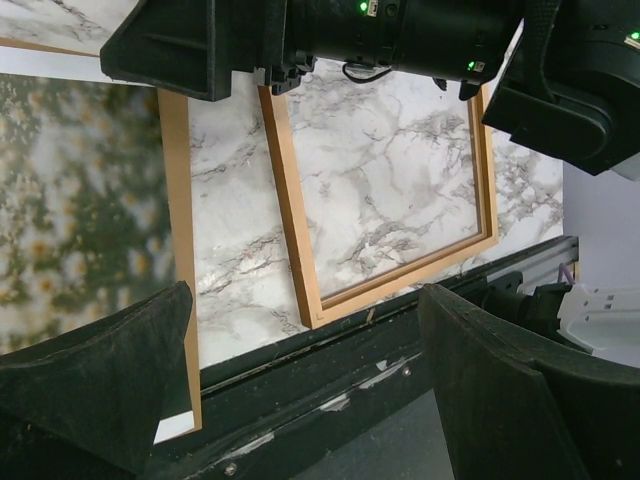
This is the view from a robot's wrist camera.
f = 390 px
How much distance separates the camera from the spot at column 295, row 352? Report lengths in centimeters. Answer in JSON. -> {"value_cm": 40.7}
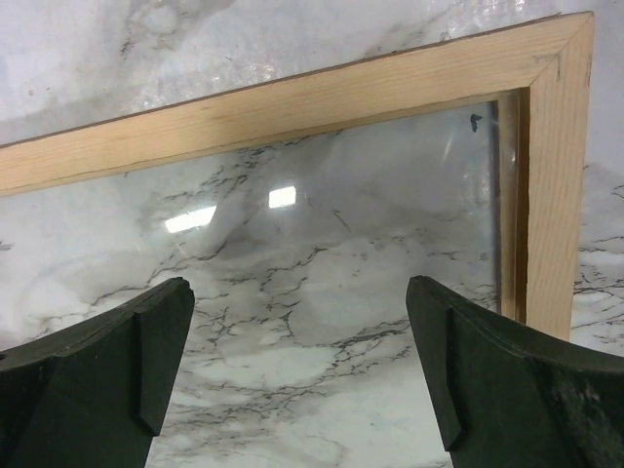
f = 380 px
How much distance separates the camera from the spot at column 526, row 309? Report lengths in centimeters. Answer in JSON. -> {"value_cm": 14.6}
